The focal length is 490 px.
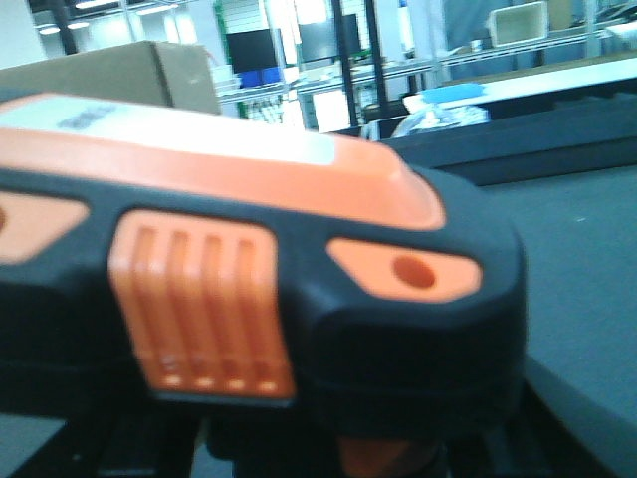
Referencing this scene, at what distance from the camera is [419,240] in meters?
0.07

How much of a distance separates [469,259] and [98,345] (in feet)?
0.16

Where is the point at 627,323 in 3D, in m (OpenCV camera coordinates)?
(0.238, 0.075, 0.378)

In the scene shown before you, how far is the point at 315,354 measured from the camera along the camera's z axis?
2.34 inches

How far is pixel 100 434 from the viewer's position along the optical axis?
0.08 m

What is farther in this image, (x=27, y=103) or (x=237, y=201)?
(x=27, y=103)

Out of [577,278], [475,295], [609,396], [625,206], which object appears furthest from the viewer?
[625,206]

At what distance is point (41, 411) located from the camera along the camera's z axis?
6.5 cm

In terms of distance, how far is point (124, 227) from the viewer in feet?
0.20

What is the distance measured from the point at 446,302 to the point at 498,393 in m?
0.02

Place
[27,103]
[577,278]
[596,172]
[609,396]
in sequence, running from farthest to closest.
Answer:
1. [596,172]
2. [577,278]
3. [609,396]
4. [27,103]

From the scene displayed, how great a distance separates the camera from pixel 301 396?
0.07 m

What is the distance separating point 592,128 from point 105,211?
0.80 meters

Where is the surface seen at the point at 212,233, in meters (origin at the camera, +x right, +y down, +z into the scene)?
(-0.013, 0.001, 0.062)

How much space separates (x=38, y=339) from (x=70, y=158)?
25 mm

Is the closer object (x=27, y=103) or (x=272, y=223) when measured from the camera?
(x=272, y=223)

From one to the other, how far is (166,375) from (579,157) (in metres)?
0.80

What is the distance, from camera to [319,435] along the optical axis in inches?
3.18

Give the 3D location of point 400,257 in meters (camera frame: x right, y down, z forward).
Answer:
(0.011, 0.004, 0.064)

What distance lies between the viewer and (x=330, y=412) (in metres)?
0.06

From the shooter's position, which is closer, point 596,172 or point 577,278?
point 577,278

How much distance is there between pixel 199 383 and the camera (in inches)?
2.58

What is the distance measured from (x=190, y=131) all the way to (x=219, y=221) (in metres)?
0.03
